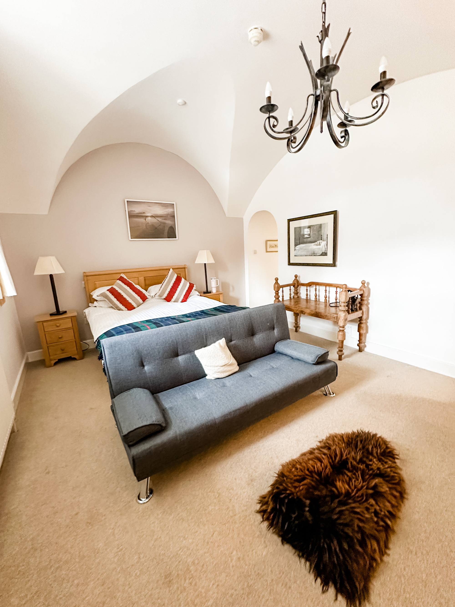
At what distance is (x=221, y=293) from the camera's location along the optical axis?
4.51 m

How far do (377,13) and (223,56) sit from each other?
1189 millimetres

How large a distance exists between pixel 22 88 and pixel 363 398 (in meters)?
4.06

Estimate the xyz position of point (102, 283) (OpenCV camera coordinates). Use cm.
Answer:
(-189, -31, 373)

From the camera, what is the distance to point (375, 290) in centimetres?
307

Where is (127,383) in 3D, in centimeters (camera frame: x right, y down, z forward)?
(-71, 57, 175)

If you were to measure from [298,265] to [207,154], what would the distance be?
2.22m

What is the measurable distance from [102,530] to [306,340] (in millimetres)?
3098

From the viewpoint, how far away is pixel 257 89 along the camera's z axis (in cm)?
256

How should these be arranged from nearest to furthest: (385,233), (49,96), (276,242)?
(49,96), (385,233), (276,242)

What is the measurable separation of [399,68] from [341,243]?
1728 millimetres

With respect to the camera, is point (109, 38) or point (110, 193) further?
point (110, 193)

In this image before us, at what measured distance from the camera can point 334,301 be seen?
3.47m

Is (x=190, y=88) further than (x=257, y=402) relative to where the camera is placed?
Yes

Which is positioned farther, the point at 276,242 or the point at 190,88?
the point at 276,242

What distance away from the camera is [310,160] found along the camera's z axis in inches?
138

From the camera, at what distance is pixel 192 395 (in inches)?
70.4

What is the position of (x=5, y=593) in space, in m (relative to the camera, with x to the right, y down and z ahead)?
(-0.93, 1.21, 1.04)

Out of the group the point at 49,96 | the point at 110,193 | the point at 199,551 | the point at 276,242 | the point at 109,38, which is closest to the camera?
the point at 199,551

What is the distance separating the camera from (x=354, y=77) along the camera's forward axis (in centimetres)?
247

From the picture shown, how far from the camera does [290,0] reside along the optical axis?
5.58 feet

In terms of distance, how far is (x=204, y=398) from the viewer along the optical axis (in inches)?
68.7

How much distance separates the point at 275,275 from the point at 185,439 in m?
4.69
